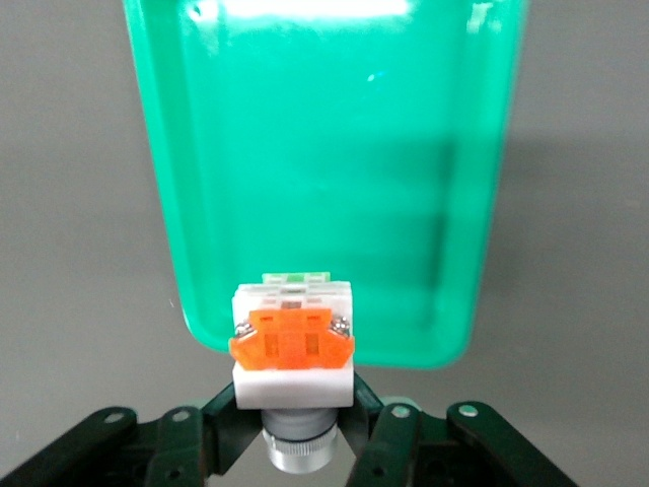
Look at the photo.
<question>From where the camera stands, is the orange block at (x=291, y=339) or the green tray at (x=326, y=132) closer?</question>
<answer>the orange block</answer>
